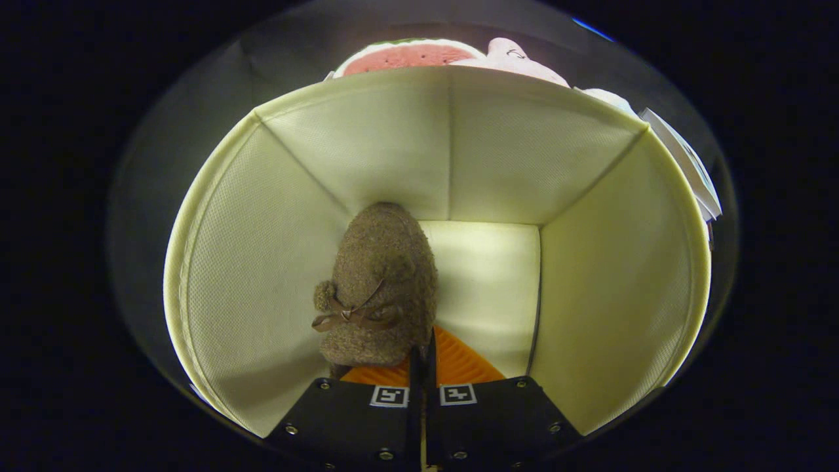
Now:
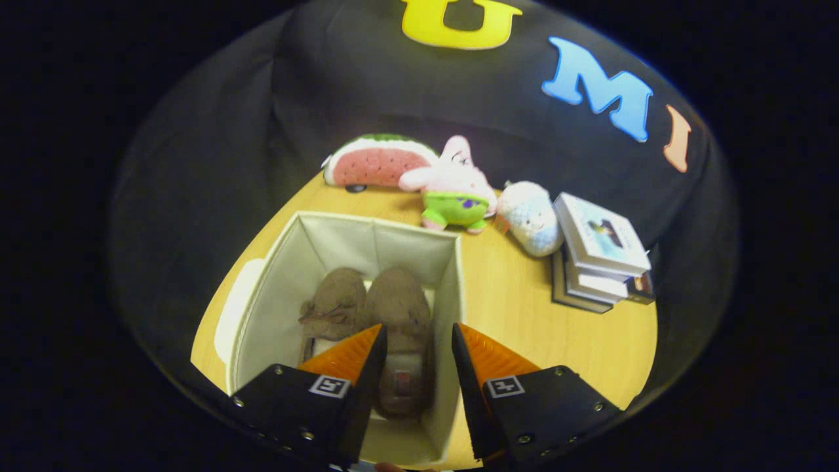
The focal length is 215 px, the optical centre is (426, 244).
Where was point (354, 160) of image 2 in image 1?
[367, 65]
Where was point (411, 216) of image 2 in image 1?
hidden
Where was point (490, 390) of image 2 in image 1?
on the gripper
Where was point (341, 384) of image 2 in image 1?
on the gripper
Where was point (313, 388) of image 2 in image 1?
on the gripper
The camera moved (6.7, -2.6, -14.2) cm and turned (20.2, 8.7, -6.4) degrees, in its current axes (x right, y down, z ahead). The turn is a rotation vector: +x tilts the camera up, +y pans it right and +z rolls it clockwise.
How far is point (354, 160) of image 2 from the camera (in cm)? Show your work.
Match in image 1: (367, 65)
Lens distortion: too large to triangulate
Depth by eye ~ 44.2 cm
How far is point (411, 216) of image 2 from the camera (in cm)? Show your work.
Match in image 1: hidden, so can't triangulate
Depth by eye ~ 48.1 cm
